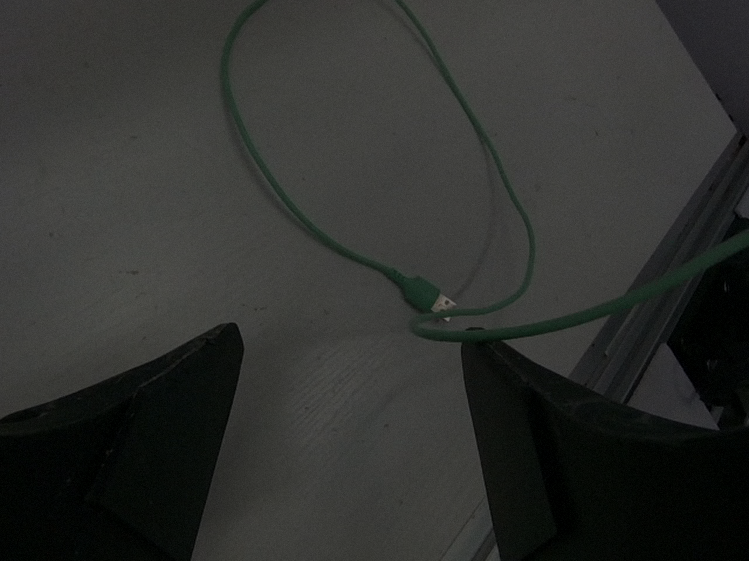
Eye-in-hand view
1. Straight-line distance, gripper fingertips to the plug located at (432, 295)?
4.6 in.
